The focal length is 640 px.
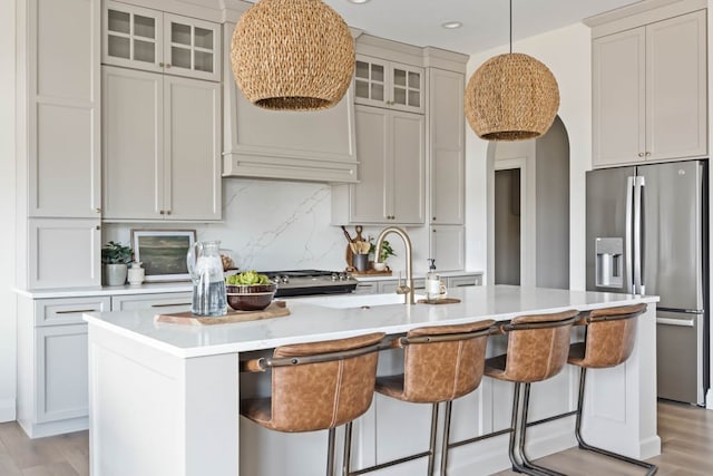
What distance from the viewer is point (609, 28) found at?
5.08 metres

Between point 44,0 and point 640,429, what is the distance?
4.31 metres

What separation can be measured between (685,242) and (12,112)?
466 cm

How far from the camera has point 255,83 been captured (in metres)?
2.32

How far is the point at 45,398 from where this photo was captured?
3.85 m

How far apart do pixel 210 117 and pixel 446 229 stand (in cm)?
260

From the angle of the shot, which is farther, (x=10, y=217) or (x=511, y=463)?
(x=10, y=217)

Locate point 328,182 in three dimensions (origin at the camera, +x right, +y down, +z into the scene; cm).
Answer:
(-24, -47, 543)

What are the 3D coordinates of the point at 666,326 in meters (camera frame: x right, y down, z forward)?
(2.26, 0.64, 4.67)

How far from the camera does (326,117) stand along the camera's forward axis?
5.27 meters

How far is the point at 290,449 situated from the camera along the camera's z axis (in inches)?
101

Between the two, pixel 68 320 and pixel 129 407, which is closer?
pixel 129 407

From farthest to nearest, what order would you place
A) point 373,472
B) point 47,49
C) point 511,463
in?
point 47,49, point 511,463, point 373,472

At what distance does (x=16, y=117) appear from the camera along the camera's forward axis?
4.13m

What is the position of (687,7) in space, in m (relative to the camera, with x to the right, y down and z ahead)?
(2.38, -1.66, 4.61)

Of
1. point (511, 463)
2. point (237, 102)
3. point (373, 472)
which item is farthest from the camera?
point (237, 102)

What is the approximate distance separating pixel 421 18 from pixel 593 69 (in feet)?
4.77

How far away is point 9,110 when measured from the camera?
4.20 metres

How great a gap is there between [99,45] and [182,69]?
0.58 meters

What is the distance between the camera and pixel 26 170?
3938 mm

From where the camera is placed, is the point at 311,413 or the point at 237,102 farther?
the point at 237,102

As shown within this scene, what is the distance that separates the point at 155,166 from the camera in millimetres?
4445

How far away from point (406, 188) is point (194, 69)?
86.8 inches
